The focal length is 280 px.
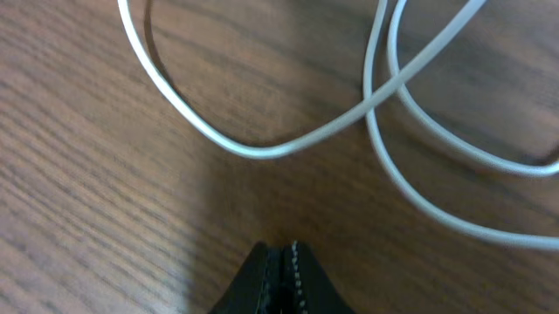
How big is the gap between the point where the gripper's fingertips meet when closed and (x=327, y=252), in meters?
0.019

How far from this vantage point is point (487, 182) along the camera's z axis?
104 mm

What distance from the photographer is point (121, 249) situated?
4.10 inches

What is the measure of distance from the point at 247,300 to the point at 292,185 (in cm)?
5.2

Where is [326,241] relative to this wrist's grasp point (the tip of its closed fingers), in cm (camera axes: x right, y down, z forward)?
(1.7, -0.3, 0.7)

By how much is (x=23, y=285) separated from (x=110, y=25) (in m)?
0.105

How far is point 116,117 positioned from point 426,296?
134mm

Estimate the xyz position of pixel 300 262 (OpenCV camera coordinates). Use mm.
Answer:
(5, 28, 77)

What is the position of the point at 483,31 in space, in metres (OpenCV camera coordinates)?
(0.080, -0.050, 0.111)

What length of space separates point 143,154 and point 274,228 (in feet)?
0.189

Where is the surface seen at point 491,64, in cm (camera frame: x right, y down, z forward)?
(8.2, -3.7, 11.0)

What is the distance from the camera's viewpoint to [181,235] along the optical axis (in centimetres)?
10.4

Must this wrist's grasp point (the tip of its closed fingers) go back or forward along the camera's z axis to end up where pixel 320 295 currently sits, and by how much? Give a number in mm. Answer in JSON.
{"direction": "back", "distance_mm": 34}

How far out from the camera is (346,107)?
0.109 metres

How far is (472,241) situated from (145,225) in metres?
0.120

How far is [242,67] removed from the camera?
0.112 metres

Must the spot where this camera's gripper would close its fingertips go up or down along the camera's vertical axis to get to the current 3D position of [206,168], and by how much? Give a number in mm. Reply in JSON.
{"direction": "up", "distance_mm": 29}

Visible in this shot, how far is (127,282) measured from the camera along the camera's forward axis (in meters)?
0.102

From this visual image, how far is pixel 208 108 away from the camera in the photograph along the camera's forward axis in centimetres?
11.0

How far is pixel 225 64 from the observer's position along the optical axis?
113mm

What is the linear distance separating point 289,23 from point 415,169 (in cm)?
7.6

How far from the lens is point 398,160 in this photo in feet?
0.347
